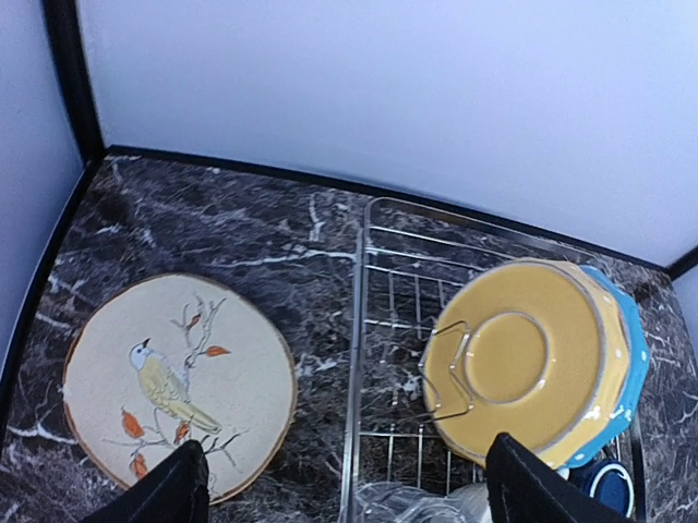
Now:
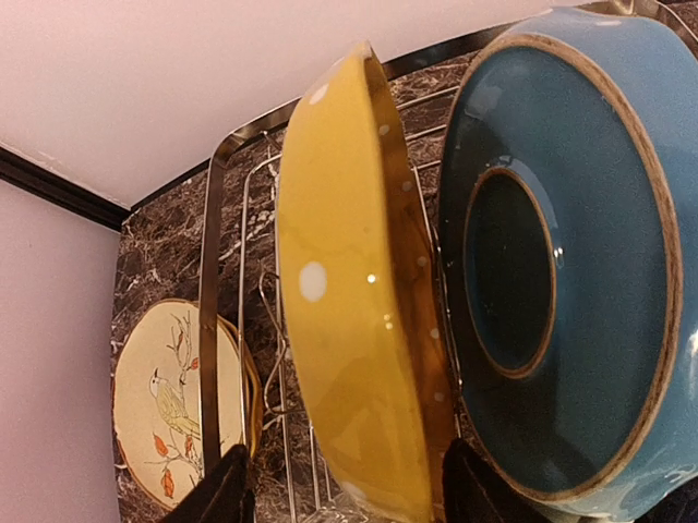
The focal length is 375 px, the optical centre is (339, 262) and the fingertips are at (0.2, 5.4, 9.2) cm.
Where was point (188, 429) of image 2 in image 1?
[186, 415]
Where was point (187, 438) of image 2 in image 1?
[181, 424]
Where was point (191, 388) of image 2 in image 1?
[202, 374]
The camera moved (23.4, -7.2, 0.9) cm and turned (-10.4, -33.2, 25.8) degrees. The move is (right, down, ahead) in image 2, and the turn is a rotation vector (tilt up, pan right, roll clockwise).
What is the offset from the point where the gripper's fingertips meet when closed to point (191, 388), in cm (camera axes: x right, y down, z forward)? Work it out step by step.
Match in image 1: (202, 374)
Lens distortion: large, but it has little effect on this depth
With the camera's turn undone = (202, 374) rotated by (10.4, 33.2, -25.8) degrees = (466, 300)
Shift in x = 466 - 191 = 275 px
Pixels from centre = 466 - 339 = 127 px
Depth = (focal length * move right - pixels from centre * move ahead) / shift = (375 * 23.4 - 127 * 0.9) / 275 = (8775 - 114.3) / 275 = 8660.7 / 275 = 31.5 cm
Right of the camera: about -13.7 cm
Down from the camera: about 11.6 cm
Offset = (right, down, depth) - fingertips = (-13.7, 11.6, 31.5) - (0.2, 5.4, 9.2) = (-13.9, 6.2, 22.3) cm
Between the fingers? no
